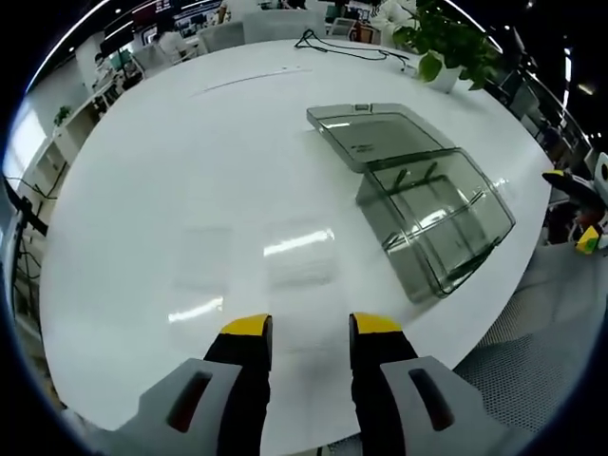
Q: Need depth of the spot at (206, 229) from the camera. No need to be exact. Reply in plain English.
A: From the look of it, the spot at (206, 229) is 0.16 m from the camera.
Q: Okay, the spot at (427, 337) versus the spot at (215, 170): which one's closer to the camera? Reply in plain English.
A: Of the spot at (215, 170) and the spot at (427, 337), the one nearer the lens is the spot at (427, 337).
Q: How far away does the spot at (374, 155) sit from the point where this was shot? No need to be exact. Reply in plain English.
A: The camera is separated from the spot at (374, 155) by 0.18 m.
